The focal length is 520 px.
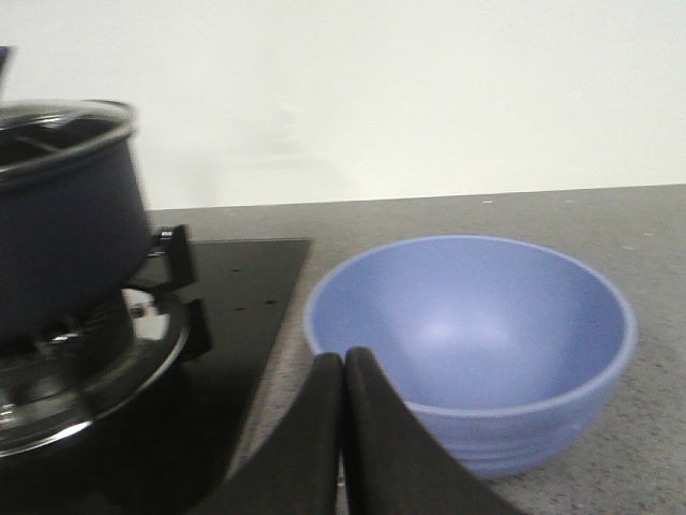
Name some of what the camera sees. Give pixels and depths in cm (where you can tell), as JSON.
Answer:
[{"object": "blue bowl", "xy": [471, 343], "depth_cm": 32.6}, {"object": "stone counter", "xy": [643, 226]}, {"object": "glass lid", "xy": [58, 116]}]

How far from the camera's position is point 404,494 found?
2.52 inches

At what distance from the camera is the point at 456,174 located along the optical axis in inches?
22.79

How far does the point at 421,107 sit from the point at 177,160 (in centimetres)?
27.4

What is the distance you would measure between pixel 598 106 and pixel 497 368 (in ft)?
1.173

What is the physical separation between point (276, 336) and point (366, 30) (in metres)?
0.323

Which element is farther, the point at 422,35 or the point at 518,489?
the point at 422,35

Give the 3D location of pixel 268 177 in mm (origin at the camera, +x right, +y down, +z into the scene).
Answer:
(-89, -77, 589)

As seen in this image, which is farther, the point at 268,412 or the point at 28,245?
the point at 268,412

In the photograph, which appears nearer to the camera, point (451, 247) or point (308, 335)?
point (308, 335)

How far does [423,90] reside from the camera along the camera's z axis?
540 millimetres

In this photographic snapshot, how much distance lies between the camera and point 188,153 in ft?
1.913

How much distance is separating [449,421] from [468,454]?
0.070 feet

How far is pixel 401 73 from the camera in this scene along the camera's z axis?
21.00 inches

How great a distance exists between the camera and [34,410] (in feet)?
0.977

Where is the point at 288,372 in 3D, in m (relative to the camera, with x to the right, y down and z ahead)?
(-0.037, 0.080, 0.331)

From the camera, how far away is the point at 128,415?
0.976 feet

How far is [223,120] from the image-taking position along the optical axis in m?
0.563
